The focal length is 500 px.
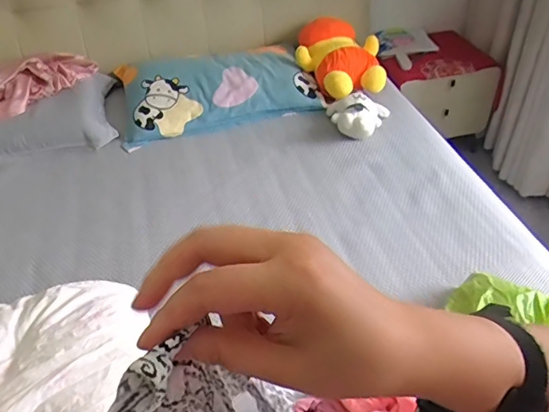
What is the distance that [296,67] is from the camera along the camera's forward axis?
1.823m

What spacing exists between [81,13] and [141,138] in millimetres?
551

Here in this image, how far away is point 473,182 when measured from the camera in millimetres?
1487

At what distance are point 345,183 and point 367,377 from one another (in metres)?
1.264

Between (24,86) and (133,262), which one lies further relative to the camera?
(24,86)

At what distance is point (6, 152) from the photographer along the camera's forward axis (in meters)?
1.611

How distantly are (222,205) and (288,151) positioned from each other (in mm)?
284

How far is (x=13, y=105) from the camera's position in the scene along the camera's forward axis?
1649mm

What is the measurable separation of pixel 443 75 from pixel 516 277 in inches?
48.61

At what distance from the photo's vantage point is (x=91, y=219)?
1.363 metres

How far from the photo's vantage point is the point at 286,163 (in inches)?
62.18

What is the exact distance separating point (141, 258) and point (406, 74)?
5.064 ft

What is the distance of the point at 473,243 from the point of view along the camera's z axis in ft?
4.236

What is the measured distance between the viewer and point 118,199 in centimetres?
146.2

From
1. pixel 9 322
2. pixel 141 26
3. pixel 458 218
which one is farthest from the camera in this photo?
pixel 141 26

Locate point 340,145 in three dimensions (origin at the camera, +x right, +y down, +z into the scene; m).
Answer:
(0.221, -0.202, 1.656)

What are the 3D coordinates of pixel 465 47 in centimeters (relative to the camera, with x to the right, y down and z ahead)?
(90.5, -75.1, 235.7)

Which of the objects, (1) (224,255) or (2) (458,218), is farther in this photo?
(2) (458,218)

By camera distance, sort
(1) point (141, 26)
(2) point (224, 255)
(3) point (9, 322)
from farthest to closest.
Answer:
(1) point (141, 26)
(3) point (9, 322)
(2) point (224, 255)

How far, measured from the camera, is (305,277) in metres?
0.210

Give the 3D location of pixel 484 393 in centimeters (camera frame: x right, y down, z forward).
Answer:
(11.4, 10.2, 27.2)

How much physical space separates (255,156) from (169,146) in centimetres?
29.0

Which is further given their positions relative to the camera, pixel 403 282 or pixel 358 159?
pixel 358 159
